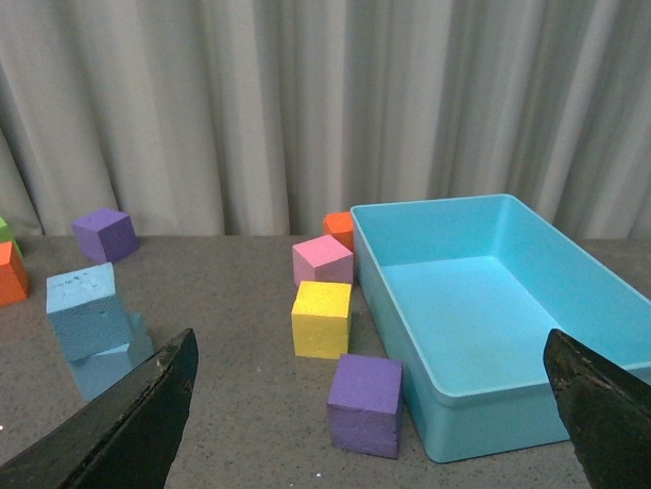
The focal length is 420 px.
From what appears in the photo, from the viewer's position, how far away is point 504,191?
0.697 meters

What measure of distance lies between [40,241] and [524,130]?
0.811 meters

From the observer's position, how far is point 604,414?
80 mm

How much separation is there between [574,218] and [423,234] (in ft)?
1.040

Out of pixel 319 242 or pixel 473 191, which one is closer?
pixel 319 242

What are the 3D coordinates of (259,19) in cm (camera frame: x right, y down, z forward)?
(-8.7, -29.8, 55.8)

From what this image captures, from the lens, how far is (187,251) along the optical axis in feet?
2.221

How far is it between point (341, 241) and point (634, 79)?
0.490m

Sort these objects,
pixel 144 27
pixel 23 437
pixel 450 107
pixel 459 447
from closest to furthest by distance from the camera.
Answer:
pixel 459 447 < pixel 23 437 < pixel 144 27 < pixel 450 107

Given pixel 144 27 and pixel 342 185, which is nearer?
pixel 144 27

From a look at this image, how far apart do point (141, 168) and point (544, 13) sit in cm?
62.4

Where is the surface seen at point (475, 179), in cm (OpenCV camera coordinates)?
(25.1, -11.0, 70.6)

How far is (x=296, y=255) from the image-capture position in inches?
21.94

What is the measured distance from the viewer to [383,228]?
59.6 cm

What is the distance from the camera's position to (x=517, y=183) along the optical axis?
705 mm

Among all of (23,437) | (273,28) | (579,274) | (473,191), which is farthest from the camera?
(473,191)

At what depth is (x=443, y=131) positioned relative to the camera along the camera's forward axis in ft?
2.139

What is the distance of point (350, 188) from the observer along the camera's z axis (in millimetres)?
698

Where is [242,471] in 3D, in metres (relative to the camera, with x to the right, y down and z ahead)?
(-0.071, 0.194, 0.358)

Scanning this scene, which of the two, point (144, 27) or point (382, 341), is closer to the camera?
point (382, 341)

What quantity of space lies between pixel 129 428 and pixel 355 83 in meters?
0.612

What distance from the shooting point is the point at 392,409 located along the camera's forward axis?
0.338 meters

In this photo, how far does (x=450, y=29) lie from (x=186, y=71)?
366 mm
